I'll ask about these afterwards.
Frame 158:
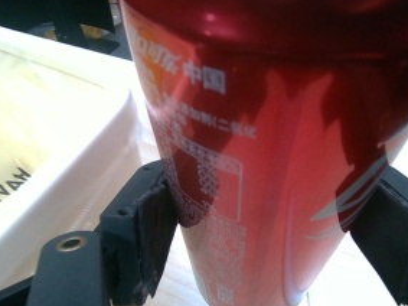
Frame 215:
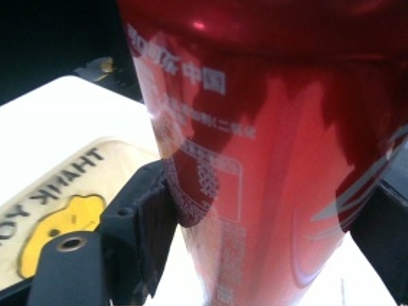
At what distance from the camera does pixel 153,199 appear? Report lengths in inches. around 3.1 inches
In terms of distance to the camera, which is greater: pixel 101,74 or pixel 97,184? pixel 101,74
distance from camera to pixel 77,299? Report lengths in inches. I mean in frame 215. around 2.1 inches
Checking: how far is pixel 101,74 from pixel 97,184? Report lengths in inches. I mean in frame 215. around 62.7 inches
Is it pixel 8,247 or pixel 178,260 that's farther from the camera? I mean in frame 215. pixel 178,260
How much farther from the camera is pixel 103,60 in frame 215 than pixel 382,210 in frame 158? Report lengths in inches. 67.0 inches
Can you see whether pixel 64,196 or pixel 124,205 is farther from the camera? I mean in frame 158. pixel 64,196
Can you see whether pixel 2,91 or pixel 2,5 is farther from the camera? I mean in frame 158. pixel 2,5
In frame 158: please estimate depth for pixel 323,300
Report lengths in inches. around 8.3 inches
